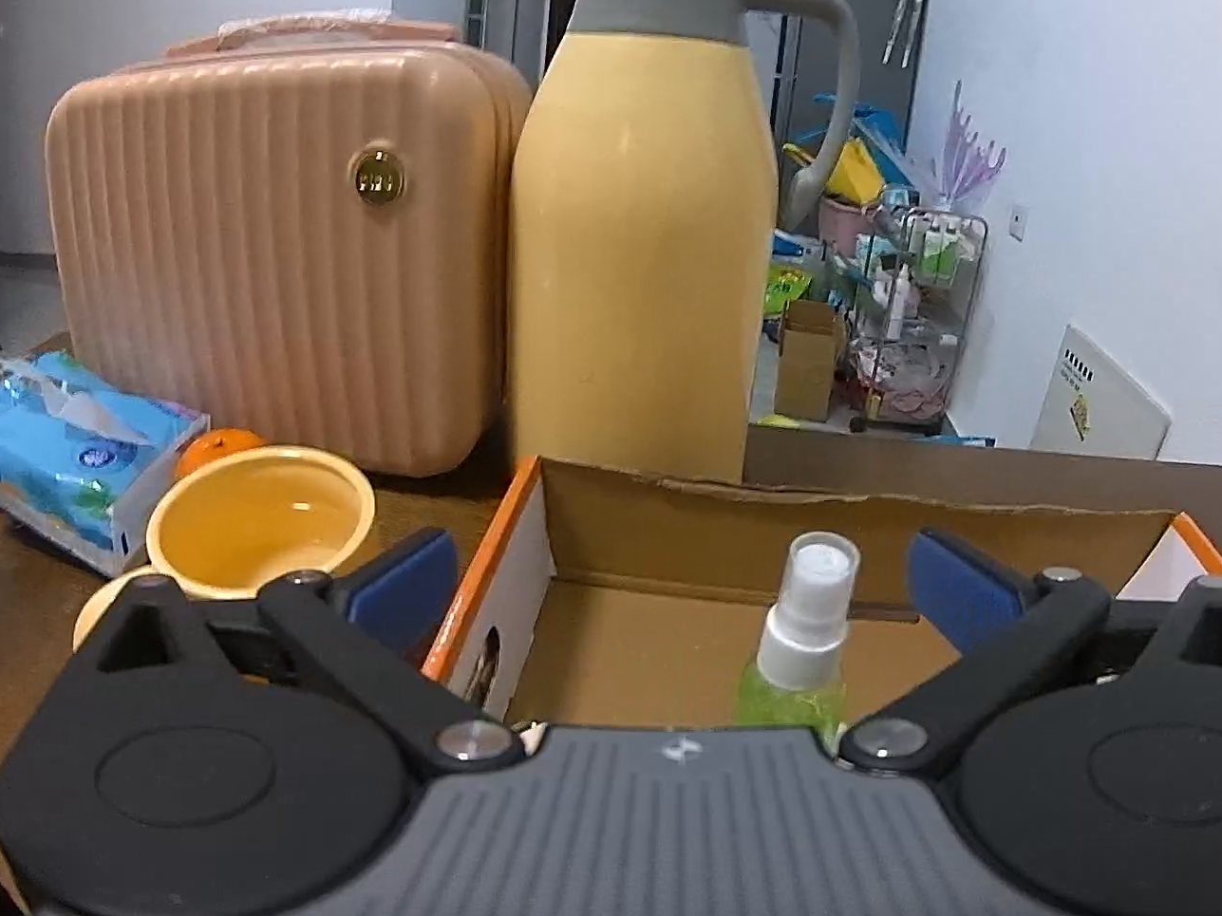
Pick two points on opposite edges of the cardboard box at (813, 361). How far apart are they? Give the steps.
True size ~ 17.2 cm
Endpoints: (779, 355), (836, 365)
Size in pixels = sqrt((836 - 779)**2 + (365 - 355)**2) = 58 px
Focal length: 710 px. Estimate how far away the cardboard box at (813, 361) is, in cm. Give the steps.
Distance from the camera = focal length * true size / size in pixels = 710 * 17.2 / 58 = 210.6 cm
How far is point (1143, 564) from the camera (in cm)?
31.0
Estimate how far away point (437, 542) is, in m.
0.127
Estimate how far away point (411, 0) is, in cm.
233.1
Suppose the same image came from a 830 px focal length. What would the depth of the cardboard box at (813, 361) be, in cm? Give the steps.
Distance from the camera = focal length * true size / size in pixels = 830 * 17.2 / 58 = 246.1 cm
